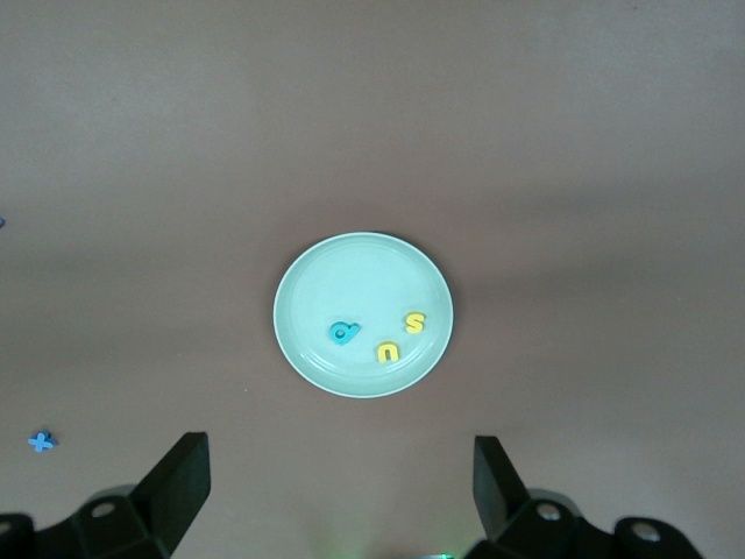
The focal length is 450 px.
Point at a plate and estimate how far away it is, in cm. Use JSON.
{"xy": [363, 303], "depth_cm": 51.4}
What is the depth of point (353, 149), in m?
0.463
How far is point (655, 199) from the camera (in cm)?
48.3
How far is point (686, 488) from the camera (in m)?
0.613
